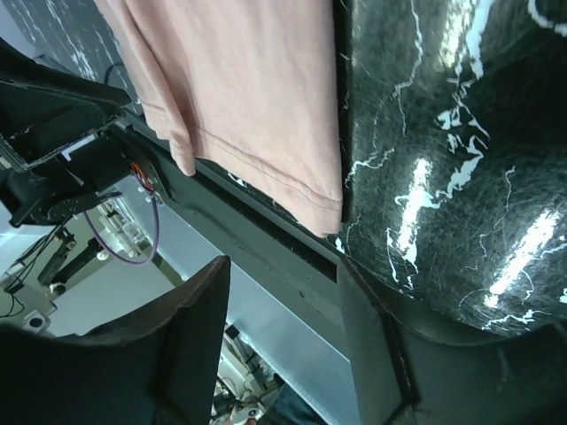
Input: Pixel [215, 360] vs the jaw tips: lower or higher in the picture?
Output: Lower.
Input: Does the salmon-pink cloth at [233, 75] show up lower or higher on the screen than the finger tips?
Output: Higher.
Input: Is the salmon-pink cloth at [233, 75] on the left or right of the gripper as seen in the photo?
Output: Left.
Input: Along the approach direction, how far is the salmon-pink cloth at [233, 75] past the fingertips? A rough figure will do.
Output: About 4 inches.
